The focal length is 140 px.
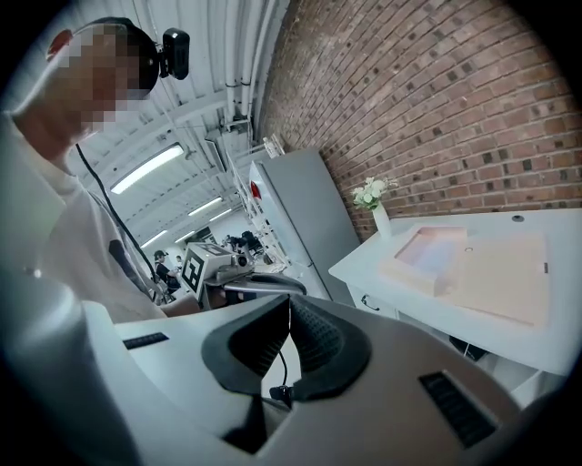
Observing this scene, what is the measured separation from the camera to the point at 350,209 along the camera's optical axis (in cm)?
119.2

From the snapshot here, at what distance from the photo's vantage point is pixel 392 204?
2.576ft

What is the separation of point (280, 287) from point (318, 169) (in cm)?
109.7

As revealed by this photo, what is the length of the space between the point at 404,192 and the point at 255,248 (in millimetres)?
4743

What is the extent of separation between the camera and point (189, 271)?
17.5 cm

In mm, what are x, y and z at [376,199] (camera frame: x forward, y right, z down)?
(594, 413, -137)

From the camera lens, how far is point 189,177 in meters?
3.00

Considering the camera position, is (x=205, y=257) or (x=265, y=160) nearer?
(x=205, y=257)

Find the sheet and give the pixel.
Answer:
[435,250]

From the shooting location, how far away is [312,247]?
40.25 inches

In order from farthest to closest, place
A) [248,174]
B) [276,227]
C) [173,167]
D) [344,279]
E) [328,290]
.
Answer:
[173,167]
[248,174]
[276,227]
[328,290]
[344,279]

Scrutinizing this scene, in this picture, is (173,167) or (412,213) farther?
(173,167)

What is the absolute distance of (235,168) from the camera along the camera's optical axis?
1.44m

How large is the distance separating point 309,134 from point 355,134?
51.3 cm

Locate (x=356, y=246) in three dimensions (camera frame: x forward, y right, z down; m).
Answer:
(1.169, 0.602, 0.166)

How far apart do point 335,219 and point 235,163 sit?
4.162 feet

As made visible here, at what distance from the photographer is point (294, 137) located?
1.36 metres

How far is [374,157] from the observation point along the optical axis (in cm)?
73.7
